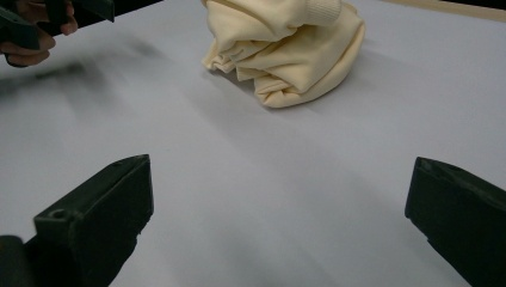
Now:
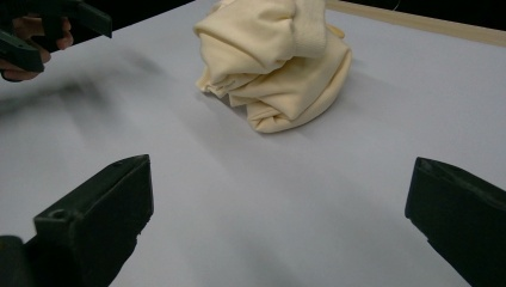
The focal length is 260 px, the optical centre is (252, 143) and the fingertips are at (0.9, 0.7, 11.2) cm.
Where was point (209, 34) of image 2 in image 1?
[216, 0]
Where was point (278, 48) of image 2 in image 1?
[290, 11]
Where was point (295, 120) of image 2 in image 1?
[305, 93]
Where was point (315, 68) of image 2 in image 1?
[327, 40]
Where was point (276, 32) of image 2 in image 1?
out of view
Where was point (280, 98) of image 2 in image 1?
[290, 69]
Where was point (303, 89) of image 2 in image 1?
[314, 59]
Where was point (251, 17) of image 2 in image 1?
out of view
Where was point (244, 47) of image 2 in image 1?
[253, 10]
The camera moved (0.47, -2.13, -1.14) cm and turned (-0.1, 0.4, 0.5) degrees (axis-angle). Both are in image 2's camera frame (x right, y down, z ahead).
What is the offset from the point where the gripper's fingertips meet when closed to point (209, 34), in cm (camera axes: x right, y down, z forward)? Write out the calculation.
Same point in image 1: (216, 0)
Lens distortion: small
With the camera's turn undone = (216, 0) rotated by (0.1, -0.4, -0.5) degrees = (213, 0)
Disparity in y = 0 - 34 = -34 px
Pixels from centre = 0 - 143 = -143 px
Depth = (focal length · move down - pixels from centre · move ahead) / disparity = (260 · (-2.13) - (-143) · (-1.14)) / (-34) = (-553.8 - 163.02) / (-34) = -716.82 / (-34) = 21.1 cm
Right of the camera = (x - centre x) · depth / focal length = (209 - 252) · 21.1 / 260 = -3.5 cm
Down from the camera = (y - centre y) · depth / focal length = (34 - 143) · 21.1 / 260 = -8.8 cm
From the fingertips = (right, down, depth) - fingertips = (-3.5, -8.8, 21.1) - (0.9, 0.7, 11.2) = (-4.4, -9.5, 9.9) cm
Between the fingers? no
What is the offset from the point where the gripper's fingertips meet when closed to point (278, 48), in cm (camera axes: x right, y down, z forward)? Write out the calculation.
Same point in image 1: (290, 11)
Lens distortion: small
With the camera's turn undone = (290, 11) rotated by (0.1, -0.4, -0.5) degrees = (287, 10)
Disparity in y = 10 - 48 = -38 px
Pixels from centre = 10 - 143 = -133 px
Depth = (focal length · move down - pixels from centre · move ahead) / disparity = (260 · (-2.13) - (-133) · (-1.14)) / (-38) = (-553.8 - 151.62) / (-38) = -705.42 / (-38) = 18.6 cm
Right of the camera = (x - centre x) · depth / focal length = (278 - 252) · 18.6 / 260 = 1.9 cm
Down from the camera = (y - centre y) · depth / focal length = (48 - 143) · 18.6 / 260 = -6.8 cm
From the fingertips = (right, down, depth) - fingertips = (1.9, -6.8, 18.6) - (0.9, 0.7, 11.2) = (1.0, -7.5, 7.4) cm
Between the fingers? no
